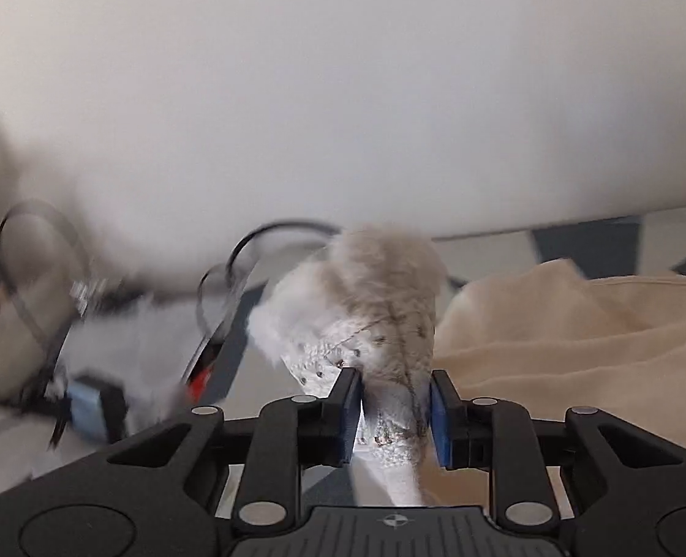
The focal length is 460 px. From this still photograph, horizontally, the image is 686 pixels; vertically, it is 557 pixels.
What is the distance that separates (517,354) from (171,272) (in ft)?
1.42

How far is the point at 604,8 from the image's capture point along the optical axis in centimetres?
28.2

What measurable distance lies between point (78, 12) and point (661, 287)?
622 mm

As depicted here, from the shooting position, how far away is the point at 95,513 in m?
0.06

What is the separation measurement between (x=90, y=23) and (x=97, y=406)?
1.297 ft

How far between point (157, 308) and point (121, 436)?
16.1 centimetres

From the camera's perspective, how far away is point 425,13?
32.8cm

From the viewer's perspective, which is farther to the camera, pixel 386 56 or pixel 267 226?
pixel 267 226

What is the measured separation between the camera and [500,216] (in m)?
0.41

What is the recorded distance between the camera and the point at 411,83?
36.4 centimetres

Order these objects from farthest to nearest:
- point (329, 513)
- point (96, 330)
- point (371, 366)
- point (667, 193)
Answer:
point (96, 330), point (667, 193), point (371, 366), point (329, 513)

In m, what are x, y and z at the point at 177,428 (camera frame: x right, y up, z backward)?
(-0.036, -0.032, -0.090)

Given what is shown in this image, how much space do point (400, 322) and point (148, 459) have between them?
8.9 cm

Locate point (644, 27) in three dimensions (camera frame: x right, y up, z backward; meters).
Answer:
(0.247, 0.213, -0.279)

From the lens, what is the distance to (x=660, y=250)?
0.30m

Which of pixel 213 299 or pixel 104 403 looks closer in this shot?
pixel 104 403

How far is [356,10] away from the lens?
1.114 feet

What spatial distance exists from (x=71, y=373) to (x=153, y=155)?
0.24 m

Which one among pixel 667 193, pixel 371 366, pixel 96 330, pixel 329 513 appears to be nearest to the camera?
pixel 329 513

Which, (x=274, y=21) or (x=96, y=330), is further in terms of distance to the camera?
(x=96, y=330)

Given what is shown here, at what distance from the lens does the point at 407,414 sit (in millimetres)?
134

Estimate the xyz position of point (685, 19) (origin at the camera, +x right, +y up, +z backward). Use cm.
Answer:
(28.6, 22.5, -26.1)

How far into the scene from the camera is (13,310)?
0.49 meters
